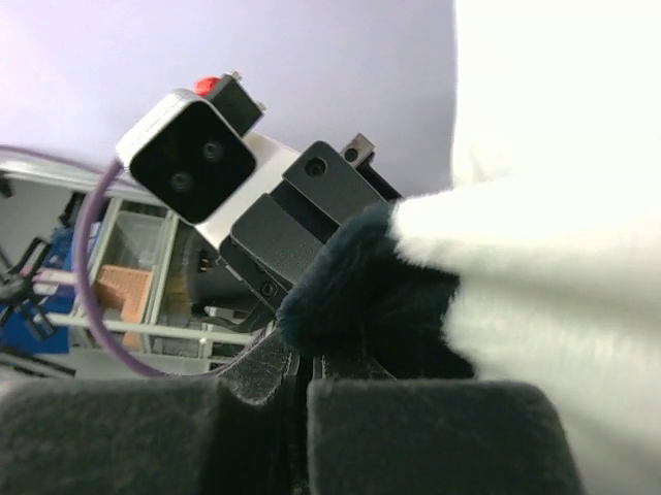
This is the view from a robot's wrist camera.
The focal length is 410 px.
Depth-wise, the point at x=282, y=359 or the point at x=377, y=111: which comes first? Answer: point at x=282, y=359
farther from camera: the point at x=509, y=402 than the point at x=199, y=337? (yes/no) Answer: No
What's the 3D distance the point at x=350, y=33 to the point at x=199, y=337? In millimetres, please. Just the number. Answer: 1781
